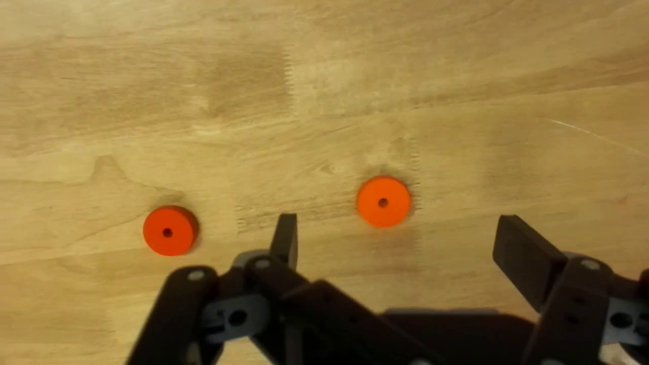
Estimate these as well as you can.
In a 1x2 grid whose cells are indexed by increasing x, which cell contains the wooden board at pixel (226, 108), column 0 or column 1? Column 0
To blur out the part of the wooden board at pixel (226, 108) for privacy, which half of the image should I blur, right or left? Left
